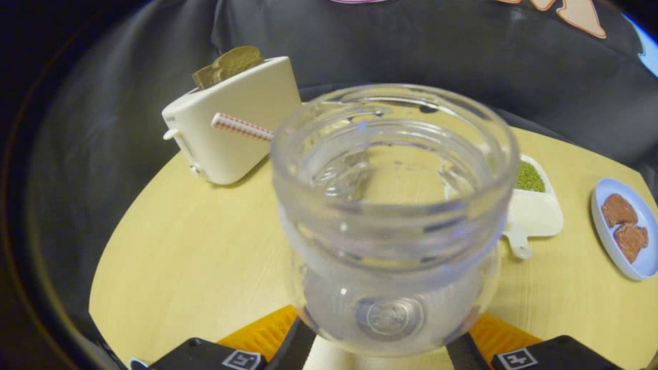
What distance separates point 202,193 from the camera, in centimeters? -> Estimated at 39.7 cm.
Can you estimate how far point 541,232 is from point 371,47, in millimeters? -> The distance is about 552 mm.
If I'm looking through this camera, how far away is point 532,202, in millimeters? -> Around 187 mm.
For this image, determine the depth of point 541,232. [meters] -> That's 0.162 m.
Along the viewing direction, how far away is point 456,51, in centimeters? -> Roughly 37.9 cm.
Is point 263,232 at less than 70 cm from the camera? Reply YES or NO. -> YES
